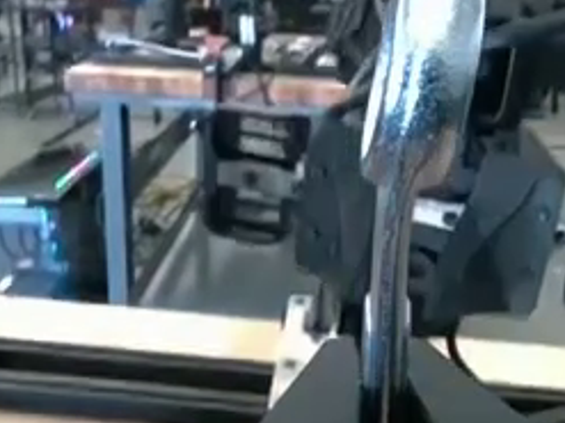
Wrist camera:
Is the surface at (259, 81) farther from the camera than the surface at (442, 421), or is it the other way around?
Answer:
surface at (259, 81)
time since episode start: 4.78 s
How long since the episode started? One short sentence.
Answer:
It's been 4.78 s since the episode started.
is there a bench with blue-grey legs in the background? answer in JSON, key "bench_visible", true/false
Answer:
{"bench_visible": true}
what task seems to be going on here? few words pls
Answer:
holding up a metal tool or utensil
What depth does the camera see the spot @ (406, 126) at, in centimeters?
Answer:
9.1
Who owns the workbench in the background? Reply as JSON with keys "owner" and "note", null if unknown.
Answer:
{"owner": null, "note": "can't tell ownership from the photo"}
